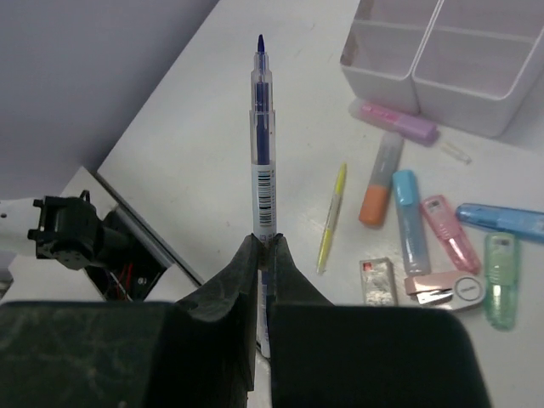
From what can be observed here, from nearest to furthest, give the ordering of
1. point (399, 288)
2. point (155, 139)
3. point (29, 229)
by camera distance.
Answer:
point (399, 288) < point (29, 229) < point (155, 139)

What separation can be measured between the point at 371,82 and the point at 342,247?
197 millimetres

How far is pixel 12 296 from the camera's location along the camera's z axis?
2.219ft

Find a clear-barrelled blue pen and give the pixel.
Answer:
[262, 153]

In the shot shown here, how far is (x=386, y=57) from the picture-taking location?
40.6cm

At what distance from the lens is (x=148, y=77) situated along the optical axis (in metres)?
0.746

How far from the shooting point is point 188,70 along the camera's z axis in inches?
26.81

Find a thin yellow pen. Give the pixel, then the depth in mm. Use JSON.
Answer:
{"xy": [331, 217], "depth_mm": 404}

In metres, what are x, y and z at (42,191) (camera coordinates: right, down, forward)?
(-0.498, -0.021, 0.695)

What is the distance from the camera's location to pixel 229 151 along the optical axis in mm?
536

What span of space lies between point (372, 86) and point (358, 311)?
405 mm

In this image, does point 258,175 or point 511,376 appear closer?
point 258,175

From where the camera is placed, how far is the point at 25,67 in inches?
23.22

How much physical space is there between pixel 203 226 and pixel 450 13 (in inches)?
15.97

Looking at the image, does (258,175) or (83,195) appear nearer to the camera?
(258,175)

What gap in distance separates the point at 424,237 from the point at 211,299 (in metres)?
0.313

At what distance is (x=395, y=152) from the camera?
39.0 centimetres

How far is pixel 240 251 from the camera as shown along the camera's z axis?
0.401 feet

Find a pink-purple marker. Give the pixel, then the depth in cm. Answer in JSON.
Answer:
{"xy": [395, 121], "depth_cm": 39.7}

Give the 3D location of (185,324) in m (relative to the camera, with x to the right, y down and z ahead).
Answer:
(-0.012, 0.015, 0.041)

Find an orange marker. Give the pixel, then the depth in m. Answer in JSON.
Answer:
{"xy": [382, 191], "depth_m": 0.374}

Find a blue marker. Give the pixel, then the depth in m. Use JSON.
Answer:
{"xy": [407, 219], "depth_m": 0.350}
